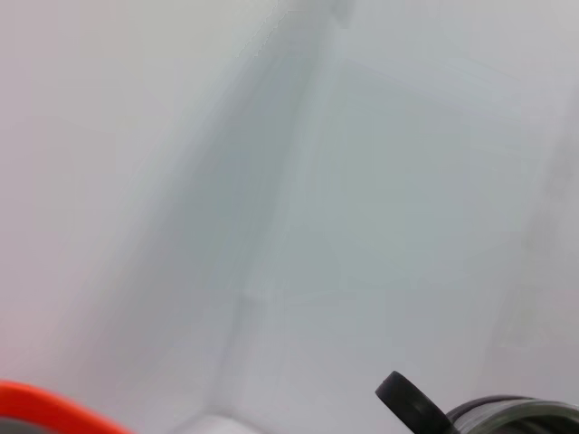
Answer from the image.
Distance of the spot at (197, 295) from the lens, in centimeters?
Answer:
78.1 cm
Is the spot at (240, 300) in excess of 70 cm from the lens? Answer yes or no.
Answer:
yes
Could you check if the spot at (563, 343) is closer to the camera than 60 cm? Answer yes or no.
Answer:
no
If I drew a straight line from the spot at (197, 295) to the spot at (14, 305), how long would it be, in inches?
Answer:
13.7 in
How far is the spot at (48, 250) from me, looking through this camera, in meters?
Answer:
0.464 m
